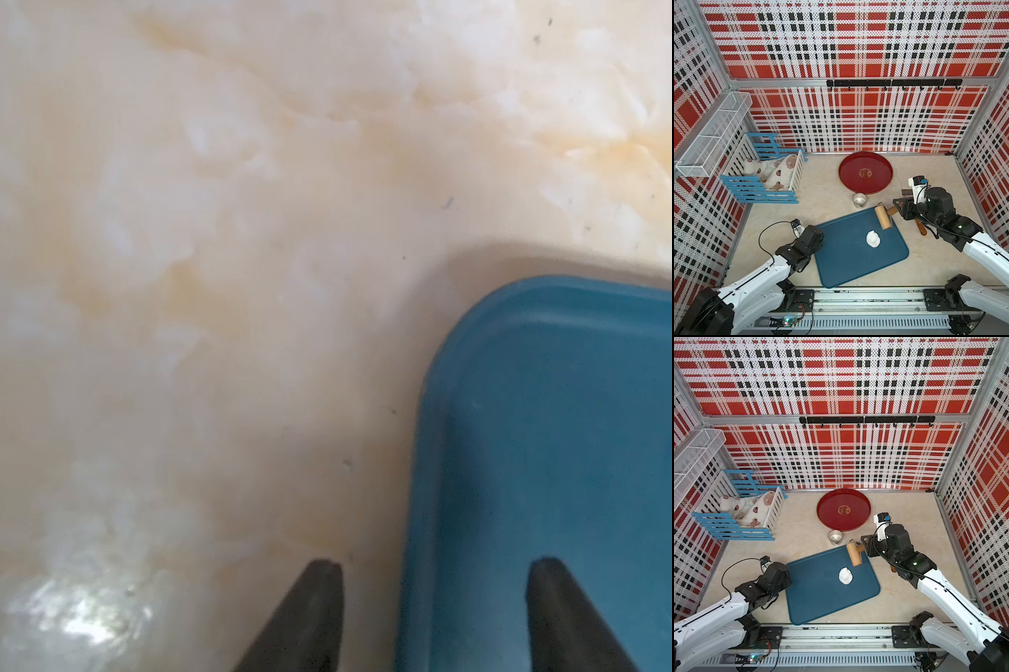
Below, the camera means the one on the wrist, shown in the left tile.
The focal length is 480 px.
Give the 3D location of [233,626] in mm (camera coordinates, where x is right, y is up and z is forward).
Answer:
(-20, -56, 109)

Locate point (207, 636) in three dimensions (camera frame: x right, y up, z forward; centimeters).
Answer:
(-2.5, -5.7, 10.8)

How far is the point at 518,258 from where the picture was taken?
0.396ft

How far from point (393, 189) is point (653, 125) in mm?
84

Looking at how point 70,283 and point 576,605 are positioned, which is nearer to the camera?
point 576,605

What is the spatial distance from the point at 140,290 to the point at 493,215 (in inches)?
3.33

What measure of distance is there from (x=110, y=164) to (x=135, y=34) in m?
0.029

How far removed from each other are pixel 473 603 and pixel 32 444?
9.7cm

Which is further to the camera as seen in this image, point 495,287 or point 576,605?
point 495,287

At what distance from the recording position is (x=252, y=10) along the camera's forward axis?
4.73 inches

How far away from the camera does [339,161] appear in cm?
11.9

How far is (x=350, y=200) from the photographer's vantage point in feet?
0.388

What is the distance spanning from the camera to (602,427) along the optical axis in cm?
11.7

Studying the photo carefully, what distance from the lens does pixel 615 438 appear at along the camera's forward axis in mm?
116

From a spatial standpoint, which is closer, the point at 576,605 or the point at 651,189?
the point at 576,605

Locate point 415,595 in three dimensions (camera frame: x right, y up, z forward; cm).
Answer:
(1.8, -5.3, 10.7)

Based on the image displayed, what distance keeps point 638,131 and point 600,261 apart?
4.1 centimetres

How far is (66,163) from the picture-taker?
4.49 inches

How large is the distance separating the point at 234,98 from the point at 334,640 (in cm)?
11.2

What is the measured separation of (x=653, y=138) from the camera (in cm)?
12.8

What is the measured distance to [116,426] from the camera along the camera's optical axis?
11.0 cm
